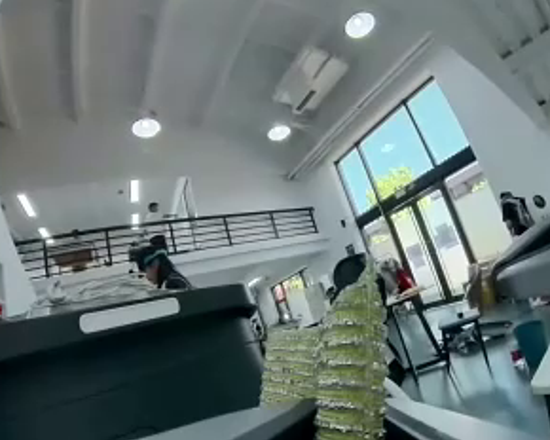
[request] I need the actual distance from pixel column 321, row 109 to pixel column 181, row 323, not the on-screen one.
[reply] About 6.18 meters
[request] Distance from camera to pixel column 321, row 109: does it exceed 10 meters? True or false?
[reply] False
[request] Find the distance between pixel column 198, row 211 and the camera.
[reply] About 5.87 meters
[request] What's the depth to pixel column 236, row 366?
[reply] About 0.44 meters
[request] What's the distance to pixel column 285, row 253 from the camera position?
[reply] About 6.41 meters
